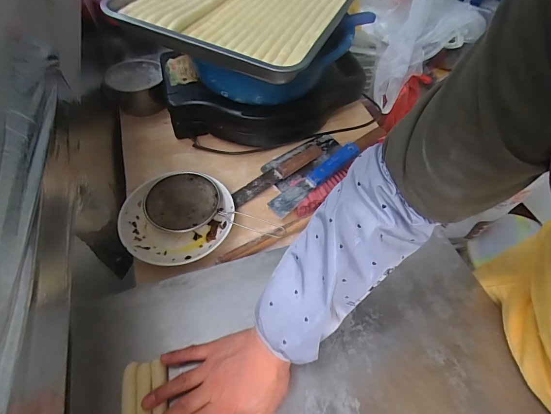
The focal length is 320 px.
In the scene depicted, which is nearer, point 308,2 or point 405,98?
point 308,2

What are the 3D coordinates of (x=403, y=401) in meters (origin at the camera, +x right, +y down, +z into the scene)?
(0.165, 0.250, 0.411)

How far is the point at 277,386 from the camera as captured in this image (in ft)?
1.255

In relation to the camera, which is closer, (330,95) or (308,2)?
(308,2)

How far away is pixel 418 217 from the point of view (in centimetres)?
31.0

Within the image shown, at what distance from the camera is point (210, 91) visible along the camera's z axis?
0.634 m

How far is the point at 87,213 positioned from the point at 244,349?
0.332m

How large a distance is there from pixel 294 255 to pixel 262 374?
0.145 meters

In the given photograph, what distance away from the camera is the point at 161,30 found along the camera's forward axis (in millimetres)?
464

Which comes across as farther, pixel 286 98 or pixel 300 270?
pixel 286 98

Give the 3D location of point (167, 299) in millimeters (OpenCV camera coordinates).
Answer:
(-156, 135, 478)

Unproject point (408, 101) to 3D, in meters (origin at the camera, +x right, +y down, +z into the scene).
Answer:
(0.452, -0.358, 1.079)

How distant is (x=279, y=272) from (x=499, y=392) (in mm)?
340

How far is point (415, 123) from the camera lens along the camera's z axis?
0.281 m

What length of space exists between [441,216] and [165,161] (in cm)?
56.2

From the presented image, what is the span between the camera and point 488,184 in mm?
258

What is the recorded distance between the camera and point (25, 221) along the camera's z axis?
0.997 feet

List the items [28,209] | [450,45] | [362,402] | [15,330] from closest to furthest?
[15,330] → [28,209] → [362,402] → [450,45]

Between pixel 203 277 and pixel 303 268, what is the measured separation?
20.6 centimetres

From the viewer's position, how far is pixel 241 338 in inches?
16.14

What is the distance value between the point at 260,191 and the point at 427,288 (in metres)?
0.349

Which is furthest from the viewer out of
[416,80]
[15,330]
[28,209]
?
[416,80]

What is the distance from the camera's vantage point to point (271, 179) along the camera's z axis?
0.663 m
